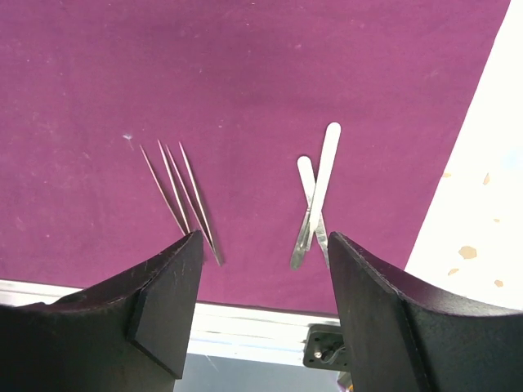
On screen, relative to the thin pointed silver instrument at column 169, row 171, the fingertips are lower.
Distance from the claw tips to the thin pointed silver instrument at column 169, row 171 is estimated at 0.165 m.
